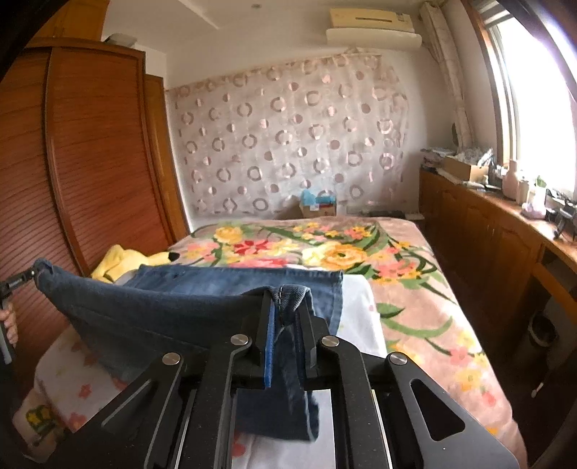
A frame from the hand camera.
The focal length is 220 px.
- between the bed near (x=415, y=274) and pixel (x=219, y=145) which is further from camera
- pixel (x=219, y=145)
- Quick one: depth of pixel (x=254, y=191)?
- 2.12 meters
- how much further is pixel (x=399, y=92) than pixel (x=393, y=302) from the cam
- 0.78 meters
